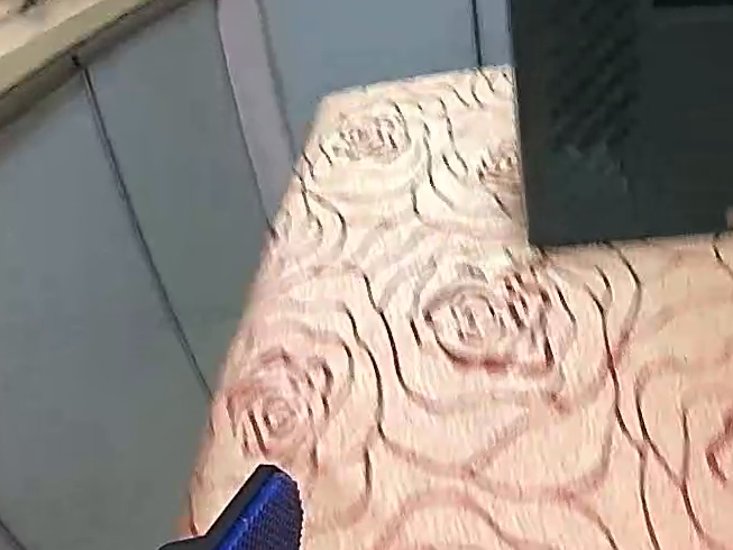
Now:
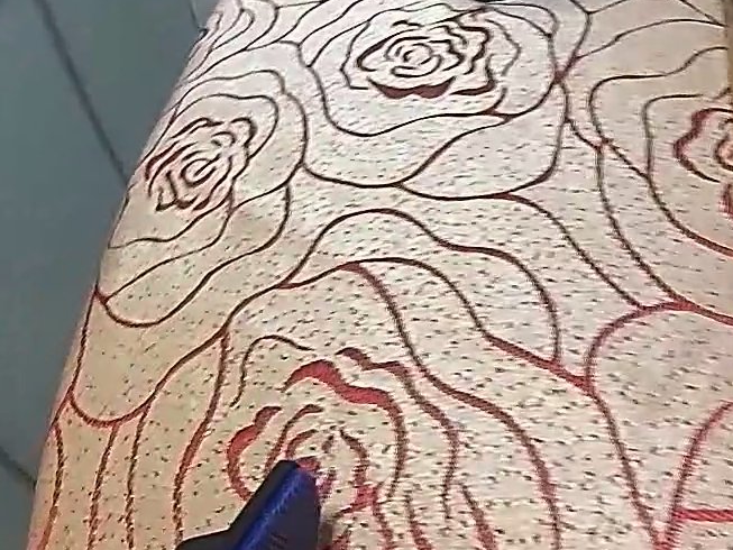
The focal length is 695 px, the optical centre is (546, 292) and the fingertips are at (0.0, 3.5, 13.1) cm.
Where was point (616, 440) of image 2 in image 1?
out of view
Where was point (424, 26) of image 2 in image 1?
[488, 280]
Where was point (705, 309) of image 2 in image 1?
out of view
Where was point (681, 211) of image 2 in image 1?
[708, 521]
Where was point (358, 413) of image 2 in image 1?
out of view
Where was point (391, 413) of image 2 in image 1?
out of view
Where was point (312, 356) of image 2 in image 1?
out of view
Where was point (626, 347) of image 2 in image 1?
out of view
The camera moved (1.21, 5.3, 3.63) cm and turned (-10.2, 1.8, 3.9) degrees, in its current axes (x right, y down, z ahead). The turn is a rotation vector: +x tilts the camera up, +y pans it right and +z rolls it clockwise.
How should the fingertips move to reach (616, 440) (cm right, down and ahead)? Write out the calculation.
In image 1: out of view, so can't triangulate
Estimated depth ≈ 13.5 cm
Right of the camera = (x - centre x) × depth / focal length = (616 - 546) × 13.5 / 695 = 1.4 cm
Down from the camera = (y - centre y) × depth / focal length = (440 - 292) × 13.5 / 695 = 2.9 cm
From the fingertips = (right, down, depth) - fingertips = (1.4, 2.9, 13.5) - (0.0, 3.5, 13.1) = (1.4, -0.6, 0.4) cm
Would the fingertips close on that exact spot? maybe
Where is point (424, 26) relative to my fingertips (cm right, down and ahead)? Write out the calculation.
In image 1: (488, 280)
Lens distortion: too large to triangulate
Estimated depth ≈ 28.0 cm
Right of the camera ≈ -5.2 cm
Down from the camera ≈ -11.4 cm
From the fingertips = (right, down, depth) - fingertips = (-5.2, -11.4, 28.0) - (0.0, 3.5, 13.1) = (-5.2, -14.9, 14.9) cm
Would the fingertips close on that exact spot? no
